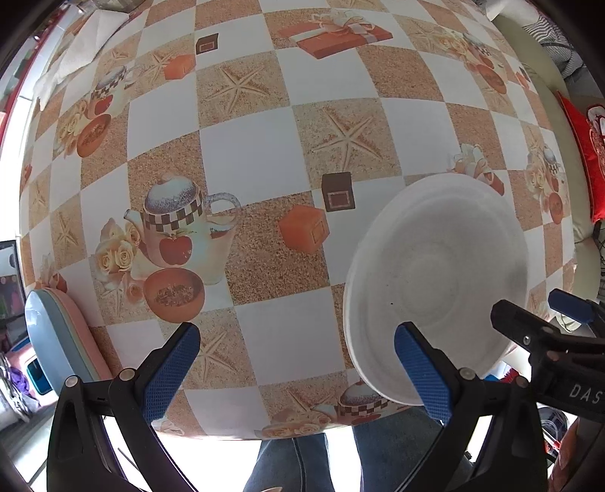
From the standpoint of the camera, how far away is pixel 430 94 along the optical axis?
0.433ft

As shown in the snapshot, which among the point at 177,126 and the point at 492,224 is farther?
the point at 177,126

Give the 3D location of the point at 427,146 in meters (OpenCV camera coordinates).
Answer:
(0.096, -0.082, 0.138)

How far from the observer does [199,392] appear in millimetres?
154

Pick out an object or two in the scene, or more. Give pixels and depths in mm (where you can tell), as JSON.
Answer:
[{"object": "white bowl", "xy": [438, 280], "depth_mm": 147}, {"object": "red cushion", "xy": [584, 151]}]

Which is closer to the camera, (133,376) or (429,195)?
(133,376)

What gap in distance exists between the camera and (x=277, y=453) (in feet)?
0.794

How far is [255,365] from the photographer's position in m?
0.153

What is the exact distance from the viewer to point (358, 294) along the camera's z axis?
3.95 inches

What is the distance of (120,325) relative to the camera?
0.489ft

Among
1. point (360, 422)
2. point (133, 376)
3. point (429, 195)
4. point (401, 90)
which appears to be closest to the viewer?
point (133, 376)

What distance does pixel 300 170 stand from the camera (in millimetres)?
140

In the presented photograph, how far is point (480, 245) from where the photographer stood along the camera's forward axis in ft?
0.400

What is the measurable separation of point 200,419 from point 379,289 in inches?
7.26

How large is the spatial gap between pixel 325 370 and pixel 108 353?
198mm

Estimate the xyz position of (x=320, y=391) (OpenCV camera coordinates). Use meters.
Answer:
(0.018, 0.101, 0.156)

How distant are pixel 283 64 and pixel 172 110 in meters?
0.090

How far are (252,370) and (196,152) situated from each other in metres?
0.158
